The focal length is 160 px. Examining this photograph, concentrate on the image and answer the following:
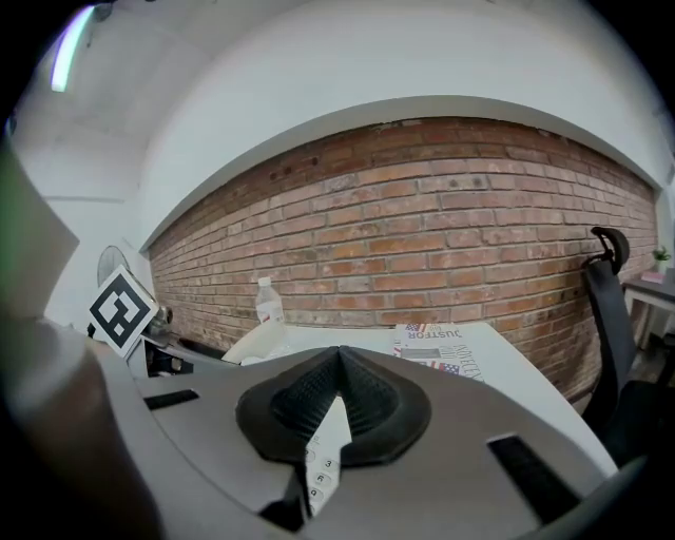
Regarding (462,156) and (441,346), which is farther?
(462,156)

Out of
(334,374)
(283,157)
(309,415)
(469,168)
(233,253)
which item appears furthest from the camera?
(233,253)

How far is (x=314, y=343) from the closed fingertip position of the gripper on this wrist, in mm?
419

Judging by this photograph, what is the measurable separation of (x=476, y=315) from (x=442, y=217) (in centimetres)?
33.6

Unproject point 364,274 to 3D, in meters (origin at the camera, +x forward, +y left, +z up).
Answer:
(0.515, -0.081, -0.020)

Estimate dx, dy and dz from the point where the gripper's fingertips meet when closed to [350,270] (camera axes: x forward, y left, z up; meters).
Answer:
(0.421, -0.044, 0.046)

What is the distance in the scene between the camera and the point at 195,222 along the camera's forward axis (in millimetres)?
796

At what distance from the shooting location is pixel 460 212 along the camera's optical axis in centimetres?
40.4

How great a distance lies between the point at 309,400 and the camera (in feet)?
0.237

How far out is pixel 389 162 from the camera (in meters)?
0.450

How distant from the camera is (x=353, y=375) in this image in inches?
3.38

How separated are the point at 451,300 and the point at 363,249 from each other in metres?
0.328

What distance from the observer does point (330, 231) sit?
0.534 meters

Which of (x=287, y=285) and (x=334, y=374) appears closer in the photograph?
(x=334, y=374)

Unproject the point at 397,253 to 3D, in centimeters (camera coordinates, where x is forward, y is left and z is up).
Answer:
(47.7, -17.8, 4.6)

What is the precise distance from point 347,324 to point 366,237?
0.307 m

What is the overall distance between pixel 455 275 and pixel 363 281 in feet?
0.959

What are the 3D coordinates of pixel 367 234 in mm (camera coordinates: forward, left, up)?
(498, -89, 108)

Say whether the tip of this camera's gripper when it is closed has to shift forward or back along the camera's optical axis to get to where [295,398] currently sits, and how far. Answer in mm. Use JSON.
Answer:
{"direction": "back", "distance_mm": 44}

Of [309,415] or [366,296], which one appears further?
[366,296]

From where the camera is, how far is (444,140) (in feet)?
1.260

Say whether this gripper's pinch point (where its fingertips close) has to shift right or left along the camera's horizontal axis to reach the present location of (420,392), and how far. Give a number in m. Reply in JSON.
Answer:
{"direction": "right", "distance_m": 0.041}

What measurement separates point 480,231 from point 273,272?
754 mm

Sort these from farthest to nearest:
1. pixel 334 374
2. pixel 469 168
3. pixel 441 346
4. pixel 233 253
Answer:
pixel 233 253
pixel 469 168
pixel 441 346
pixel 334 374

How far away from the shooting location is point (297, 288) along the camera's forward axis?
597 millimetres

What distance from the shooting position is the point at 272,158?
57.6 cm

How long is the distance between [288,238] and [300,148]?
0.369 metres
